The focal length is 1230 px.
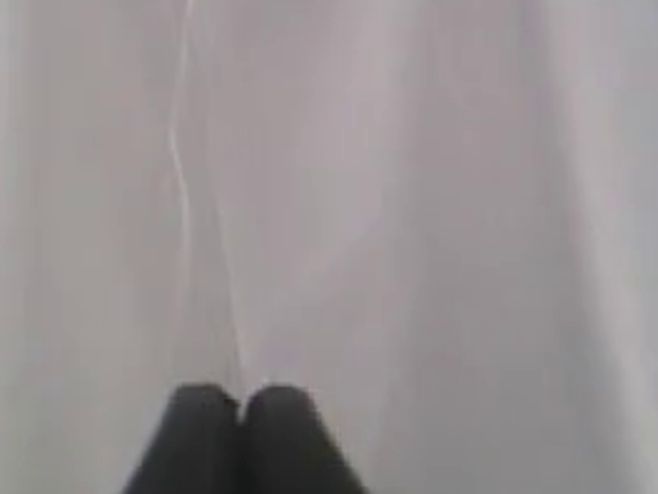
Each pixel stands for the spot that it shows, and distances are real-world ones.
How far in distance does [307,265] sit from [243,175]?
43 mm

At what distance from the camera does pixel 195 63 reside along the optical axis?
1.549 feet

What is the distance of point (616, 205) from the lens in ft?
1.58

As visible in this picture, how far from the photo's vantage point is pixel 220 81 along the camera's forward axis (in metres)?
0.47

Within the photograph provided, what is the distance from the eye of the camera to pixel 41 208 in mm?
452

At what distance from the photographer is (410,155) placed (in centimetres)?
47.9

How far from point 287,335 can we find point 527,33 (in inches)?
5.92

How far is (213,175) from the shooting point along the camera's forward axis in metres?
0.47

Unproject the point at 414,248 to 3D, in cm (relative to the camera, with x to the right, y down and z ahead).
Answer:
(3.3, 0.0, 47.9)

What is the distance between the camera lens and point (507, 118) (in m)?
0.48

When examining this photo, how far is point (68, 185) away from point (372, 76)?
0.411ft

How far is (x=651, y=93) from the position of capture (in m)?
0.49

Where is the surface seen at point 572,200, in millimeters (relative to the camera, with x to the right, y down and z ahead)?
(93, -18, 482)

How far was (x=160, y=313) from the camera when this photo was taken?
0.46 metres

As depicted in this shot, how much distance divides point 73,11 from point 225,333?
138 mm

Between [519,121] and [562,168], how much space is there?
0.02 m

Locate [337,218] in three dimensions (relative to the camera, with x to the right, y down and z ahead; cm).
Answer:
(0.3, -1.1, 47.5)

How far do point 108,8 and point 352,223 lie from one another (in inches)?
4.99
